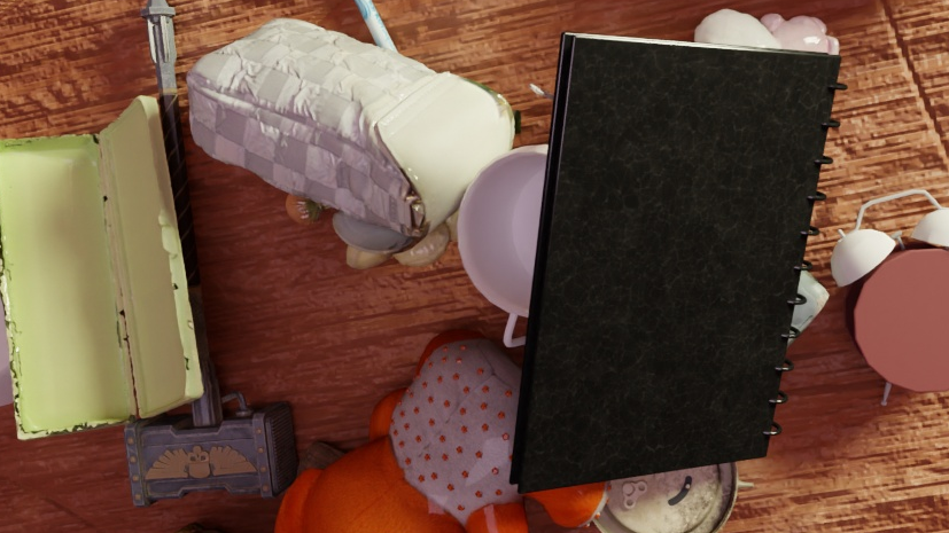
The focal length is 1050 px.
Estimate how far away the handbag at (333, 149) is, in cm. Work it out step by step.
Opposite edges: (200, 59), (466, 191)
Real size ≈ 17.3 cm
Size in the image = √((466 − 200)² + (191 − 59)²) = 297 px
Depth = focal length × real size ÷ size in the image = 1050 × 17.3 ÷ 297 = 61.2 cm
